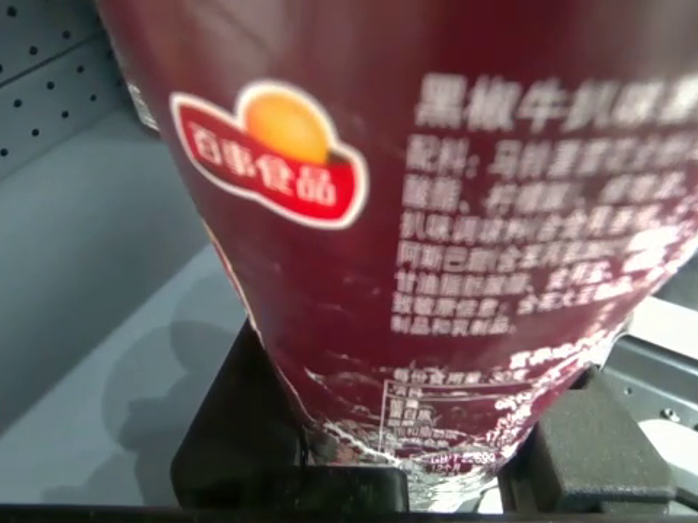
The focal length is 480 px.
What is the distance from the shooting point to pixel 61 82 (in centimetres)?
32.9

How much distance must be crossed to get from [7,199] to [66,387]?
15.0 cm

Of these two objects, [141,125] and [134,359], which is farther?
[141,125]

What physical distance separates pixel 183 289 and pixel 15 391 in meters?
0.096

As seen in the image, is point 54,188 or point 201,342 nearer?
point 201,342

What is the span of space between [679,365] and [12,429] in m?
0.483

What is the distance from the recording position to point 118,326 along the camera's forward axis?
26.1 cm

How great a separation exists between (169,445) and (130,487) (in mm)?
24

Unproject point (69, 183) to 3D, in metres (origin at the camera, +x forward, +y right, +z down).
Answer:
(0.323, -0.190, -0.053)

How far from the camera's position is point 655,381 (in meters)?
0.407

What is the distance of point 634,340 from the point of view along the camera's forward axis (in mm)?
420

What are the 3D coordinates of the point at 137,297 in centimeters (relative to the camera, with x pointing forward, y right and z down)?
(27.3, -12.1, 2.0)

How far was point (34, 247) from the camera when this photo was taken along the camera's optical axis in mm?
288

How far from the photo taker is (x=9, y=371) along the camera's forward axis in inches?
9.50

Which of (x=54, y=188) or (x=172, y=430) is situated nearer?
(x=172, y=430)

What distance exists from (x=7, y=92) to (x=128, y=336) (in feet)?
0.599

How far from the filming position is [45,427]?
227 millimetres

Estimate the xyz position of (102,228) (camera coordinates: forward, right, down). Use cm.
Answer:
(30.0, -15.6, -2.1)

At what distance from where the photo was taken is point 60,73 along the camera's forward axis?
1.068 ft

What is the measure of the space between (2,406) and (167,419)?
8.1cm

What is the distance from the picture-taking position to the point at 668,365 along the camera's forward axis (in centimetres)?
40.6
